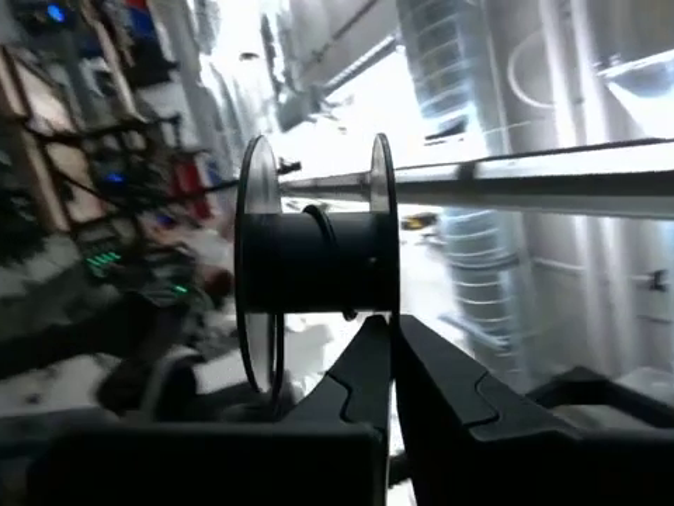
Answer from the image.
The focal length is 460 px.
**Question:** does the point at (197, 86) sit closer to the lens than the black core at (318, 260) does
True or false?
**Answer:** false

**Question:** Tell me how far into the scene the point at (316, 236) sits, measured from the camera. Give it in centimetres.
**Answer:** 12.1

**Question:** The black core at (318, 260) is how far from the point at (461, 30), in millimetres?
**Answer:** 2676

